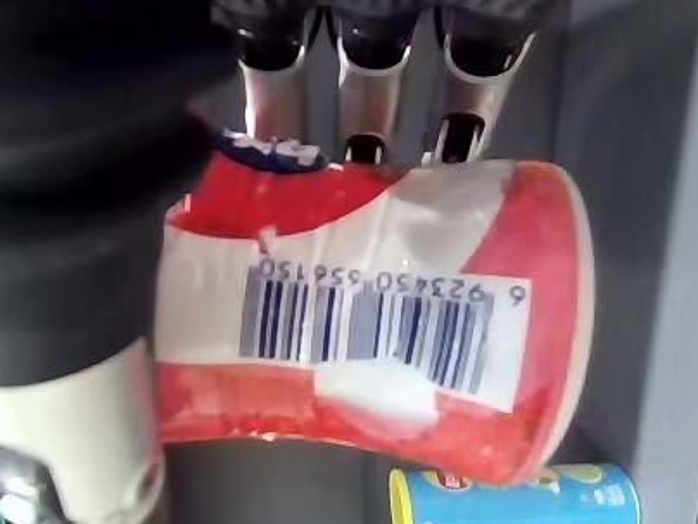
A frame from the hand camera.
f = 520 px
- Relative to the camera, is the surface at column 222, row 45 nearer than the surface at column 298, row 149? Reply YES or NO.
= YES
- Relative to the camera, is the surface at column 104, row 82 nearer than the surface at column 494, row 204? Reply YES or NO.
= YES
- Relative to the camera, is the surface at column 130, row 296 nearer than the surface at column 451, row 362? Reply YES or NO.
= YES
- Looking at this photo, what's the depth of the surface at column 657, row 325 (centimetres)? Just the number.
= 40
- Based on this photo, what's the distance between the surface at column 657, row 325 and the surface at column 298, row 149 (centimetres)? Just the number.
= 38
